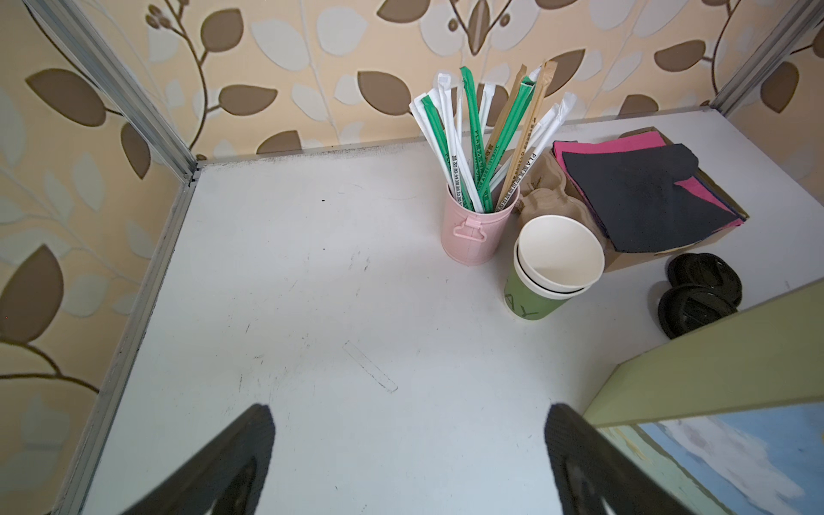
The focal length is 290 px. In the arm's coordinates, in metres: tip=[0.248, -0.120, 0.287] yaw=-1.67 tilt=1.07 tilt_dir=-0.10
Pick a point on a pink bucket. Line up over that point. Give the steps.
Pink bucket: at (477, 236)
Spot straight below the gripper: (406, 455)
Offset right in the image ≈ 0.096 m
Offset up in the image ≈ 0.232 m
Image right, in the arm's axes = (cos(yaw), sin(yaw)) = (cos(-1.67), sin(-1.67)) = (-0.099, -0.995)
Image up, in the arm's axes = (-sin(yaw), cos(yaw)) = (0.995, -0.099)
Move = offset right · image right + offset up · image up = 0.096 · (-0.099, -0.995) + 0.232 · (0.995, -0.099) = (0.221, -0.118) m
Target = tip + move = (0.248, -0.120) + (0.221, -0.118) = (0.469, -0.238) m
Distance to move = √(0.221² + (-0.118)²) = 0.251 m
Lined up before moving (within 0.02 m)? 0.251 ≥ 0.02, so no
